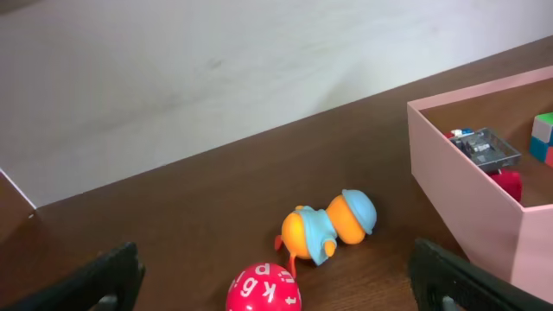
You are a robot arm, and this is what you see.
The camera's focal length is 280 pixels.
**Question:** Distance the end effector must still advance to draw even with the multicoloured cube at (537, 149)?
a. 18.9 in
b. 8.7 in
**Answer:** b.

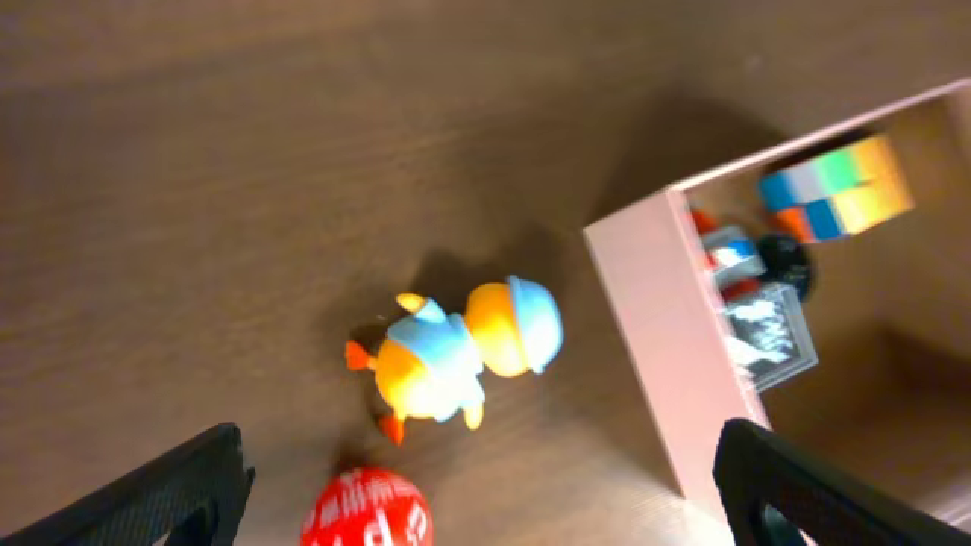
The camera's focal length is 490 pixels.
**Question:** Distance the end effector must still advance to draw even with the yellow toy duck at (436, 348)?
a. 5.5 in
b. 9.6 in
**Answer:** a.

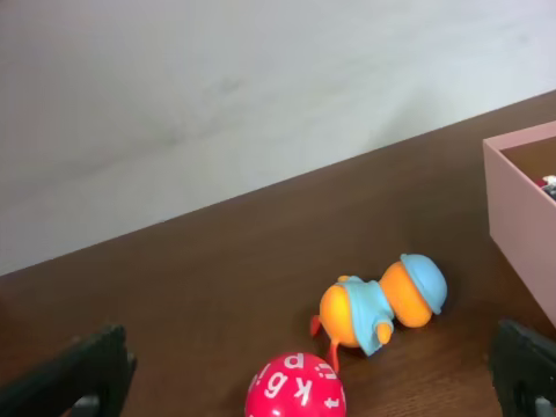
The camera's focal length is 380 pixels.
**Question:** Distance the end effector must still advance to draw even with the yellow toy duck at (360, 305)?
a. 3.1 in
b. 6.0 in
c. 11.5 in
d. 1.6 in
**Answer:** b.

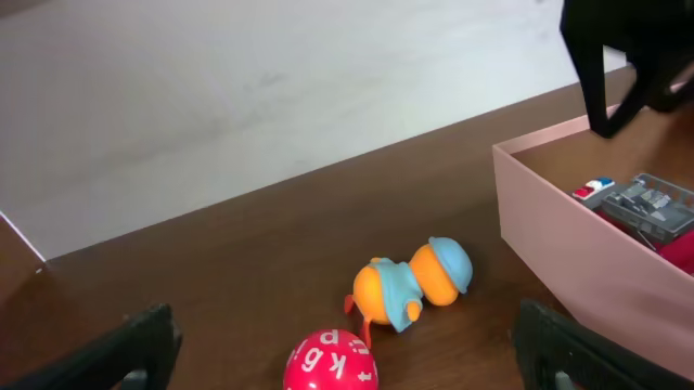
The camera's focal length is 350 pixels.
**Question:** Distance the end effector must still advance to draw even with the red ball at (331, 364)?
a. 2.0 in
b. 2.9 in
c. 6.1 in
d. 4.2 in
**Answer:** b.

